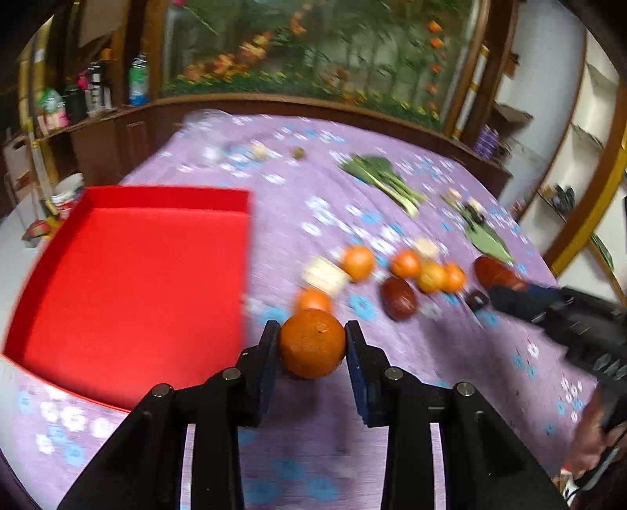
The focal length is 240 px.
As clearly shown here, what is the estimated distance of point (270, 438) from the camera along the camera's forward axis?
5.01 inches

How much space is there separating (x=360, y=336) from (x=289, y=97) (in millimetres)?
1331

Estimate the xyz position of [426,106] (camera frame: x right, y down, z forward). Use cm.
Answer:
(70.5, -98.0, 114.1)

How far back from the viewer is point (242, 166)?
36.5 cm

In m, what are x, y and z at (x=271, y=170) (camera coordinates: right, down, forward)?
(-0.067, -0.154, 0.369)

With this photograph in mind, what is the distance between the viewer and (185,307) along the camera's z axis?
17.8cm

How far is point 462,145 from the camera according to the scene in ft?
4.03

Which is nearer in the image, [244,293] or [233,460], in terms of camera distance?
[233,460]

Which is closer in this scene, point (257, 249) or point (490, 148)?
point (257, 249)

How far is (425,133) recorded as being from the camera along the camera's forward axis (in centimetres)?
119.4

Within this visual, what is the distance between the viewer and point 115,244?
0.641 feet

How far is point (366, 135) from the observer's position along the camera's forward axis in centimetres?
61.1

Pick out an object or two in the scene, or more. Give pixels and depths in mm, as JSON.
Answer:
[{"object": "red tray", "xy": [133, 283], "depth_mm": 176}]

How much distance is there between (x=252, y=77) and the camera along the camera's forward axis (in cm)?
98.0

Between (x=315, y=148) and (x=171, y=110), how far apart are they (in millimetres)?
1104

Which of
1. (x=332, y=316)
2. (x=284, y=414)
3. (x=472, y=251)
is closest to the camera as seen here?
(x=332, y=316)

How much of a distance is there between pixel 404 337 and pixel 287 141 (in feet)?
1.49

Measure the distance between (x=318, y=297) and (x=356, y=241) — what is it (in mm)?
123
